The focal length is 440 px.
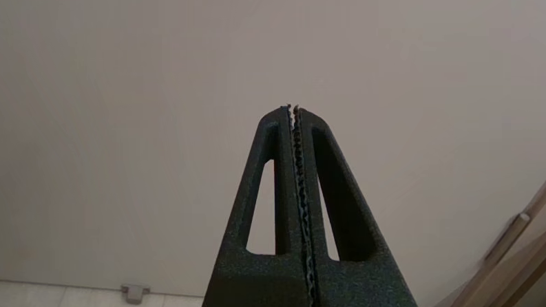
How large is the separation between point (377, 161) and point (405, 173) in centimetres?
4.9

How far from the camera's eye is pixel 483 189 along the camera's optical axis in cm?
67.3

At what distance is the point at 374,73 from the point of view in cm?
53.4

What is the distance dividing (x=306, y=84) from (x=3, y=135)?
1.368 feet

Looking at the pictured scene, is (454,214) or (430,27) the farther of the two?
(454,214)

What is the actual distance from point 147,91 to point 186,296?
0.48m

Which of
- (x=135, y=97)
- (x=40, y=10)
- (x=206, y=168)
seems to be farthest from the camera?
(x=206, y=168)

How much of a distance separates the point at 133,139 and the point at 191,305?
0.44 m

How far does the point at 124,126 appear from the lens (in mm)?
581

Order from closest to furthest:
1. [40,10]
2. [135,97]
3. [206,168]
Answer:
[40,10] → [135,97] → [206,168]

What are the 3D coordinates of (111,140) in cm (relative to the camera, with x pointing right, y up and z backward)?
(-22.1, 1.9, -59.7)

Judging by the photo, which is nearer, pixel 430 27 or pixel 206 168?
pixel 430 27

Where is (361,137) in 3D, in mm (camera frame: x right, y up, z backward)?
(118, 22, -601)

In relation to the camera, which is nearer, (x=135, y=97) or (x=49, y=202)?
(x=135, y=97)

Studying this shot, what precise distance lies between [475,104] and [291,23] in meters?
0.26

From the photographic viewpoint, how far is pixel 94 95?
1.797 ft

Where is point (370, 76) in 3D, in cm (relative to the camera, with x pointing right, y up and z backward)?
(11.7, 9.2, -53.7)

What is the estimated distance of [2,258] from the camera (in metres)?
0.80

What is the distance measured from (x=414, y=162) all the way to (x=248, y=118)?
0.24 metres

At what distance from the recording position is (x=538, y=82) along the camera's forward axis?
54.7 cm

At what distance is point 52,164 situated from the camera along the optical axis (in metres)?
0.62

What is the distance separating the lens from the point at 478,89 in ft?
1.81

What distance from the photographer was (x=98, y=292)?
879mm
